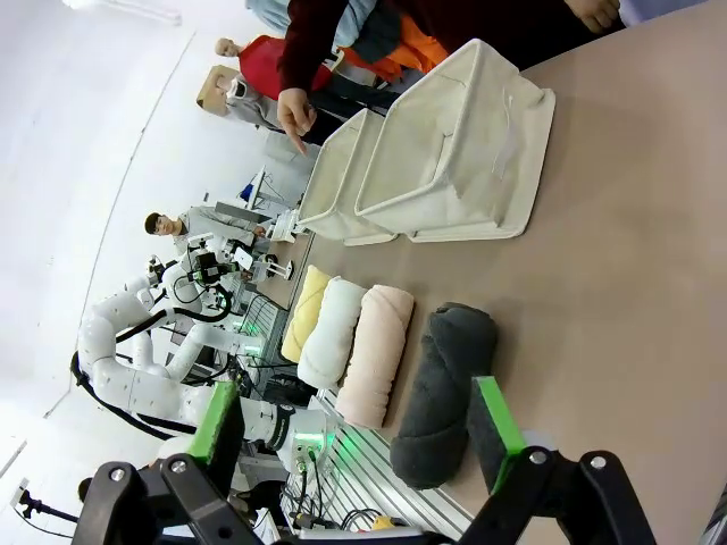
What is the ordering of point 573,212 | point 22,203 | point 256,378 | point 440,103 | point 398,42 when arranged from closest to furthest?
point 573,212, point 440,103, point 398,42, point 256,378, point 22,203

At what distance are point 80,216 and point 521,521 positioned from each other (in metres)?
5.017

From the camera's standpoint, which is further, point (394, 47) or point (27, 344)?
point (27, 344)

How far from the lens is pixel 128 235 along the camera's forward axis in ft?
13.459

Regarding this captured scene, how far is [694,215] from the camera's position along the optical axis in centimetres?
26.6

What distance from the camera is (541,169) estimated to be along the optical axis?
0.464 meters

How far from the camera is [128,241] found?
410.7 centimetres

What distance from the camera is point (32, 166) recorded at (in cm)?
350.1

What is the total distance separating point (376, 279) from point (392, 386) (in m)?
0.249

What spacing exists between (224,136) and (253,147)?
1.227 ft

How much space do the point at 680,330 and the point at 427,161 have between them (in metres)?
0.533

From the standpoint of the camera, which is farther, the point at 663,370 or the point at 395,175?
the point at 395,175

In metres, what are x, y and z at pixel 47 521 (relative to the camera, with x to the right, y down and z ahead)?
(-2.354, 1.793, 1.999)

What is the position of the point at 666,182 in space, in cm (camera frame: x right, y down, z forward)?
(27.7, -9.0, 30.0)

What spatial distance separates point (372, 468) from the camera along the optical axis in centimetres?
84.3

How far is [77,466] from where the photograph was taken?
290.8 centimetres

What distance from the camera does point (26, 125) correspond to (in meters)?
3.383

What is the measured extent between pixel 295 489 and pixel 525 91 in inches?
44.30

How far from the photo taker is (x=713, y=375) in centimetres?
21.8

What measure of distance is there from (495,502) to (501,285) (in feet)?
1.381

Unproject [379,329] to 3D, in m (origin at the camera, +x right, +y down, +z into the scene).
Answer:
(0.023, 0.072, 0.598)

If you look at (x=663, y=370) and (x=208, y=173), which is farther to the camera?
(x=208, y=173)

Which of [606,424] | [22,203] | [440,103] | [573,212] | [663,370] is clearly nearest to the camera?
[663,370]
